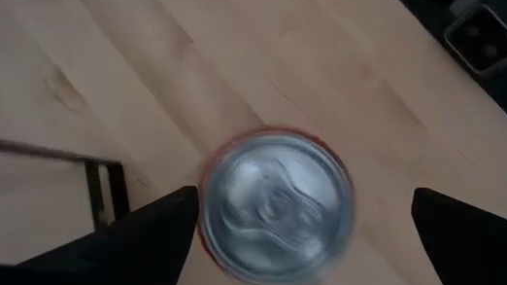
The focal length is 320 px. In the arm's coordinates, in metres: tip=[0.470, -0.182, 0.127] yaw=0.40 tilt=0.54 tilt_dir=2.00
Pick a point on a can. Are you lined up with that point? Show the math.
Can: pixel (277, 193)
Spot straight below the gripper: (299, 207)
Error right in the picture ≈ -0.015 m
Error up in the picture ≈ 0.010 m
Picture right, in the arm's axes = (cos(yaw), sin(yaw)) = (cos(0.40), sin(0.40)) = (0.921, 0.389)
Picture up, in the arm's axes = (-sin(yaw), cos(yaw)) = (-0.389, 0.921)
Move = error right × picture right + error up × picture up = -0.015 × (0.921, 0.389) + 0.010 × (-0.389, 0.921) = (-0.018, 0.003) m
Goal = tip + move = (0.470, -0.182) + (-0.018, 0.003) = (0.452, -0.179) m
Distance to move = √((-0.018)² + 0.003²) = 0.018 m
Lined up (within 0.02 m)? 0.018 < 0.02, so yes
